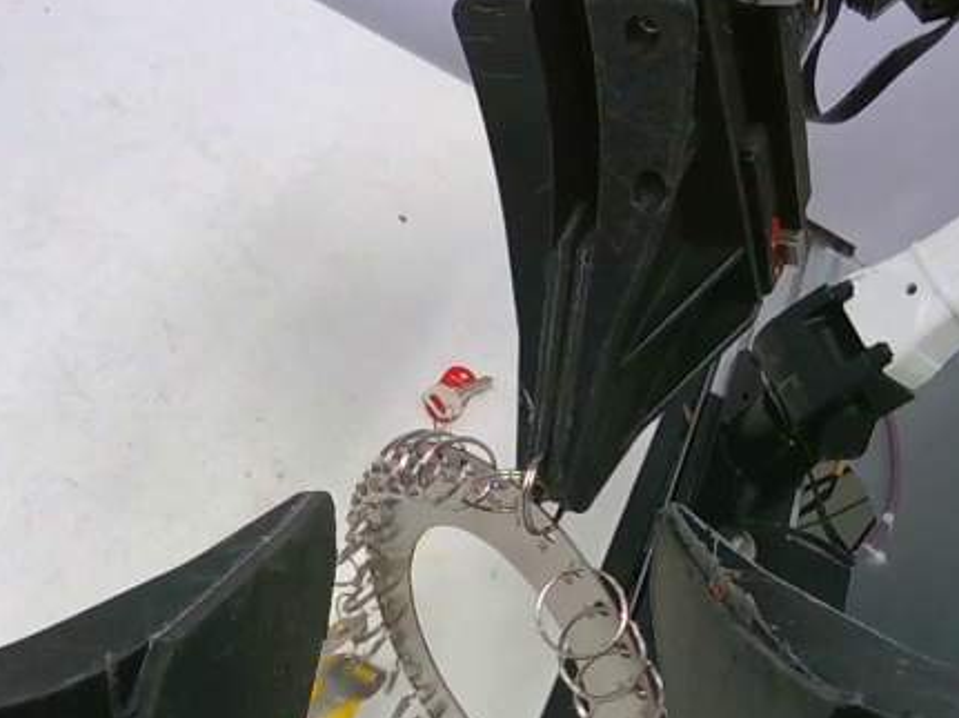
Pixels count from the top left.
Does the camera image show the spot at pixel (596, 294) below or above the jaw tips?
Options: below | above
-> above
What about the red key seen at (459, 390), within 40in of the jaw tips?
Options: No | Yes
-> Yes
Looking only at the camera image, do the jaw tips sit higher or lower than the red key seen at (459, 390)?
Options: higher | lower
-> lower
